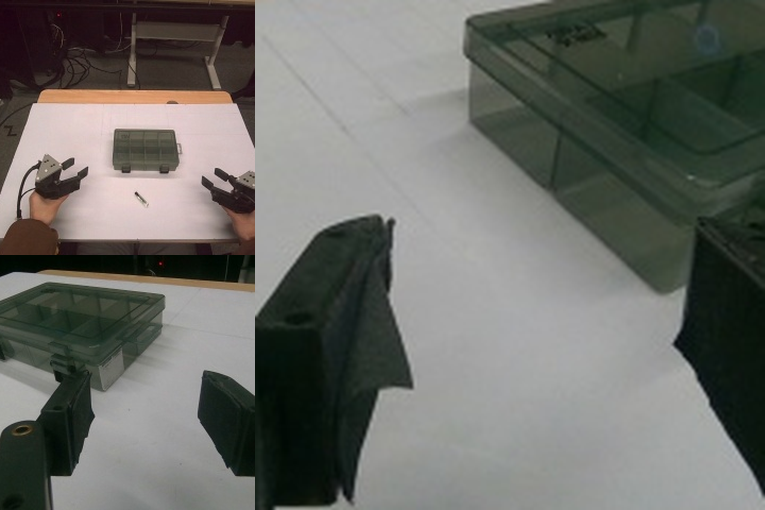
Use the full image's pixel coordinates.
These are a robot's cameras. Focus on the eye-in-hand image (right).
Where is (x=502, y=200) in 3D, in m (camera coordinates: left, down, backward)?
(0.003, -0.021, -0.248)

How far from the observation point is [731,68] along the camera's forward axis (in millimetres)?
269

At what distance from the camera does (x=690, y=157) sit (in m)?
0.196

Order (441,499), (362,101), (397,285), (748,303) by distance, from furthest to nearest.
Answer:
(362,101) > (397,285) > (441,499) > (748,303)

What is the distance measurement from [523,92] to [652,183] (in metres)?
0.067

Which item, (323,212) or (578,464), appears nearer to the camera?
(578,464)

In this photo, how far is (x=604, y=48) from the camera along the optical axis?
0.259 metres

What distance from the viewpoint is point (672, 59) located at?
293 millimetres

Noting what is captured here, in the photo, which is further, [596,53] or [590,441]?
[596,53]

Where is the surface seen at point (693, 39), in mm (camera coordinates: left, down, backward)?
(-82, -97, -287)

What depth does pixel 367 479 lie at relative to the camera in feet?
0.525

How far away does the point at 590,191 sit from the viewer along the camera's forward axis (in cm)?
23.0

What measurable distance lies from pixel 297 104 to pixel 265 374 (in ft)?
0.783

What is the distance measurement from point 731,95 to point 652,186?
0.341 ft

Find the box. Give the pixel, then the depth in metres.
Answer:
(734, 92), 0.275 metres

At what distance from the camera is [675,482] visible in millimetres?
170

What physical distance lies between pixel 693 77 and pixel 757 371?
0.662ft

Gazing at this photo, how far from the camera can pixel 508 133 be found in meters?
0.262
